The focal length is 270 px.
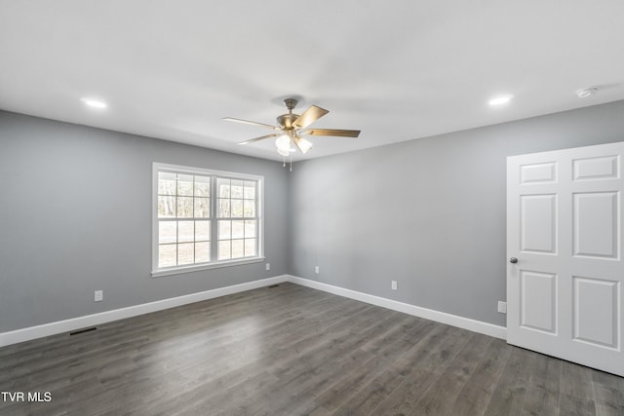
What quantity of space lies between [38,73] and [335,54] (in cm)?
238

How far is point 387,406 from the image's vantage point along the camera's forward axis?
2.07 m

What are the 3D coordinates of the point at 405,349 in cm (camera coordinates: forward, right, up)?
(296, 102, -154)

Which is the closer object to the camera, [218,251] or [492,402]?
[492,402]

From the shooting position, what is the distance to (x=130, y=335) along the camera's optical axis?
10.6 ft

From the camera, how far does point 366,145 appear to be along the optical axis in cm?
439

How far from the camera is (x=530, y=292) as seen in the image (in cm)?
294

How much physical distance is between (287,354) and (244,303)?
69.3 inches

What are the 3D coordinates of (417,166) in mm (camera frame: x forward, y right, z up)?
(3980, 1553, 615)

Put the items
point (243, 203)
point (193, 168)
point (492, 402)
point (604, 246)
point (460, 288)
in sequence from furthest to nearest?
1. point (243, 203)
2. point (193, 168)
3. point (460, 288)
4. point (604, 246)
5. point (492, 402)

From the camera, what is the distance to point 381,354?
2.84 meters

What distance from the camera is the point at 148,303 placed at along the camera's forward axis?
3961 mm

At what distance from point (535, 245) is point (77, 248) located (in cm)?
540

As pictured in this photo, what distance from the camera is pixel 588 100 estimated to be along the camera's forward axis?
2.62 m

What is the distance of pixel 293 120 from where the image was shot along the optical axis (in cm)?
265

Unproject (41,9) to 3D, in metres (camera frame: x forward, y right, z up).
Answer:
(1.49, -1.48, 1.09)

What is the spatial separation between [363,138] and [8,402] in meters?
4.42

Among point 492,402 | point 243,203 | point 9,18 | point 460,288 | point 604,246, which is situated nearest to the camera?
point 9,18

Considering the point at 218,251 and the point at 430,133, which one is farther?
the point at 218,251

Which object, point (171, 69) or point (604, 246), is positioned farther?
point (604, 246)

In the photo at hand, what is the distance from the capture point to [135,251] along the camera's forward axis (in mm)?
3883

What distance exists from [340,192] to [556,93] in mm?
3104

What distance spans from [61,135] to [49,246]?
4.45ft
